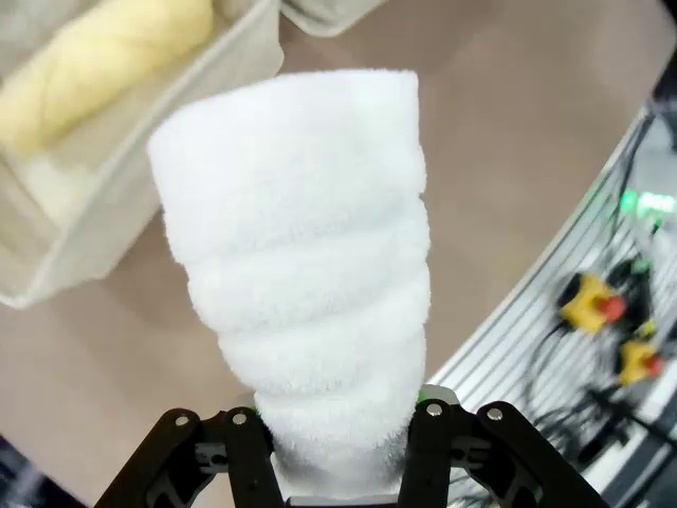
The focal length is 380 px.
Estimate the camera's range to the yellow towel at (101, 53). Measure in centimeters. 24.3cm
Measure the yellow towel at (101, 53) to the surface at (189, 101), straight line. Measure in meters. 0.138m
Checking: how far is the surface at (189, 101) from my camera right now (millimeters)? 204mm
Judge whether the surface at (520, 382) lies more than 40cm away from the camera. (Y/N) Y
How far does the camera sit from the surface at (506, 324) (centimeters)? 56.2cm
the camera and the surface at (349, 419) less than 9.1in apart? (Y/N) Y
